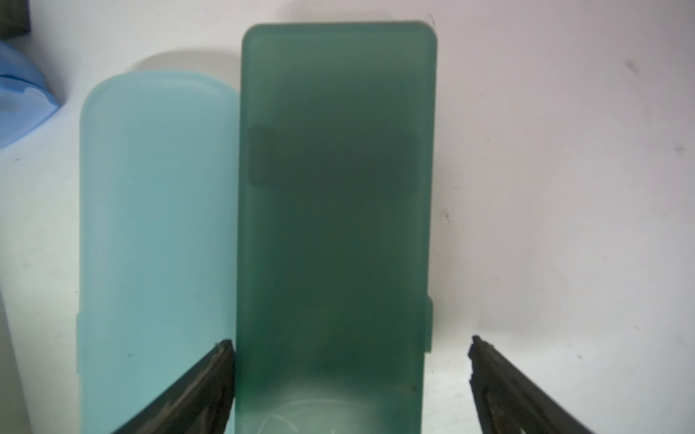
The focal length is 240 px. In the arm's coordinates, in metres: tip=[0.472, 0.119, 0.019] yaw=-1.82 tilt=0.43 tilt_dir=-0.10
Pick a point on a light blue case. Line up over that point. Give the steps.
Light blue case: at (160, 119)
Spot straight below the gripper: (351, 338)
Gap right in the image ≈ -0.085 m
Gap up in the image ≈ 0.089 m
Image right, in the arm's axes = (cos(yaw), sin(yaw)) = (cos(-1.82), sin(-1.82)) = (-0.247, -0.969)
Image up, in the arm's axes = (-sin(yaw), cos(yaw)) = (0.969, -0.247)
Move = gap right · image right + gap up · image up = -0.085 · (-0.247, -0.969) + 0.089 · (0.969, -0.247) = (0.107, 0.060) m
Target = tip + move = (0.472, 0.119) + (0.107, 0.060) = (0.579, 0.179) m
Length of the move = √(0.107² + 0.060²) = 0.123 m
Lined up already (within 0.02 m)? 0.123 ≥ 0.02, so no
